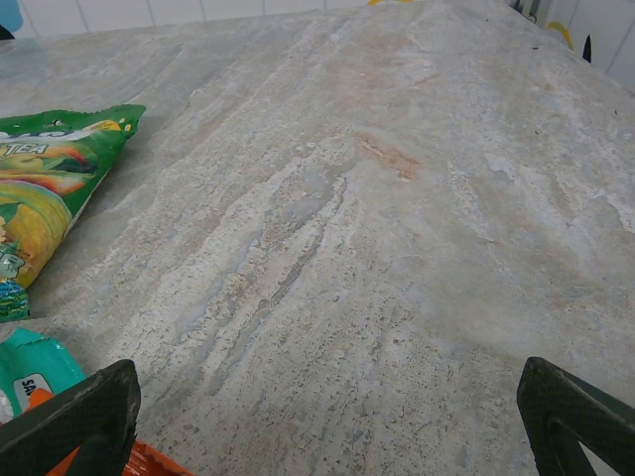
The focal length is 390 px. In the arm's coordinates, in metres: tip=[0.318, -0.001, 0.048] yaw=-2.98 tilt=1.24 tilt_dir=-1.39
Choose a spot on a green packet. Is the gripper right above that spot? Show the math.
Green packet: at (58, 154)
Where the gripper would land: (337, 438)
Error right in the image ≈ -0.145 m
Error up in the image ≈ 0.133 m
Image right, in the arm's axes = (cos(yaw), sin(yaw)) = (cos(-2.98), sin(-2.98)) = (-0.987, -0.161)
Image up, in the arm's axes = (-sin(yaw), cos(yaw)) = (0.161, -0.987)
Move = error right * image right + error up * image up = -0.145 * (-0.987, -0.161) + 0.133 * (0.161, -0.987) = (0.165, -0.108) m
Target = tip + move = (0.318, -0.001) + (0.165, -0.108) = (0.483, -0.109) m
Length of the move = sqrt(0.165^2 + (-0.108)^2) = 0.197 m
Lined up (within 0.02 m)? 0.197 >= 0.02, so no
